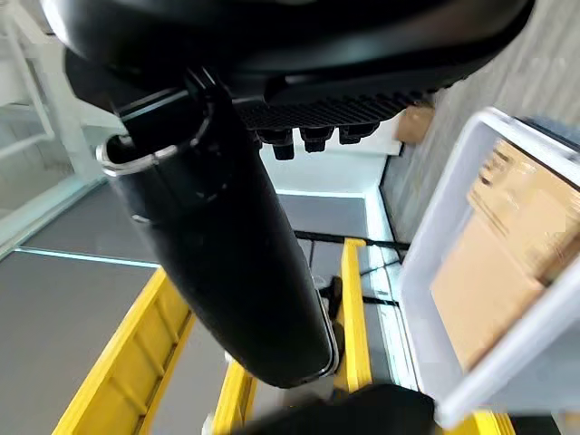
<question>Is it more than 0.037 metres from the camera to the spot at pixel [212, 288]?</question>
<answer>Yes</answer>
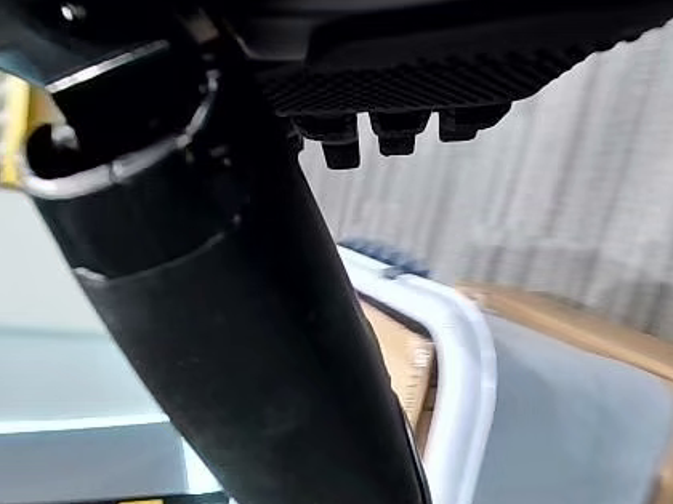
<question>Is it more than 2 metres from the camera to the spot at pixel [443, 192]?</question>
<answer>No</answer>
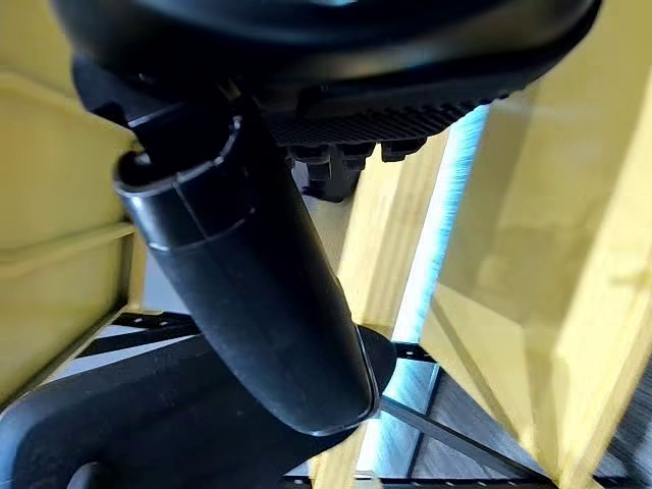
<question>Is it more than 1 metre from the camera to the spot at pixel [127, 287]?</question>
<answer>No</answer>
